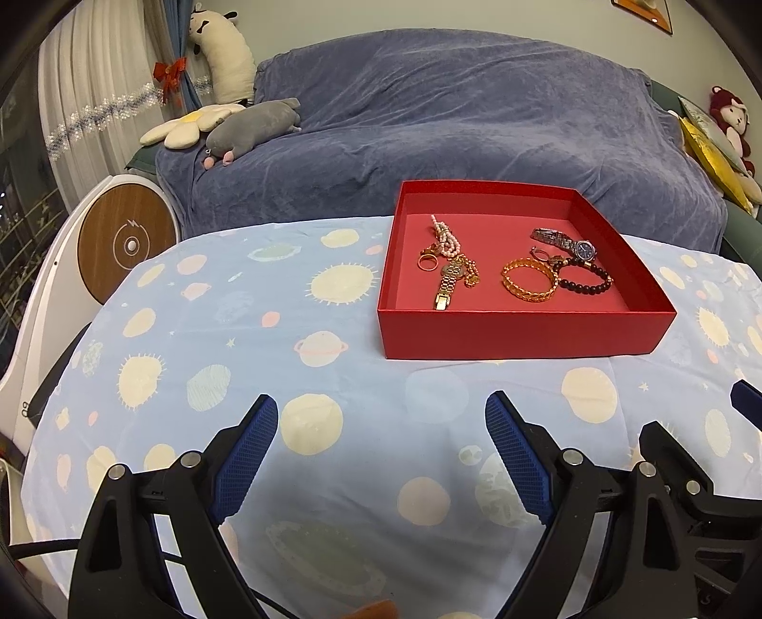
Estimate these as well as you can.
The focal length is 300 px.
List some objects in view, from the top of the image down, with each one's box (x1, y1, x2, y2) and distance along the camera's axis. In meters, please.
gray plush toy: [203, 98, 301, 170]; 0.848 m
red box: [378, 180, 676, 360]; 0.343 m
pearl bracelet: [431, 215, 461, 259]; 0.310 m
silver wristwatch: [531, 228, 597, 262]; 0.268 m
gold wristwatch: [434, 254, 480, 310]; 0.274 m
black bead bracelet: [554, 257, 613, 295]; 0.236 m
amber bracelet: [502, 258, 560, 302]; 0.252 m

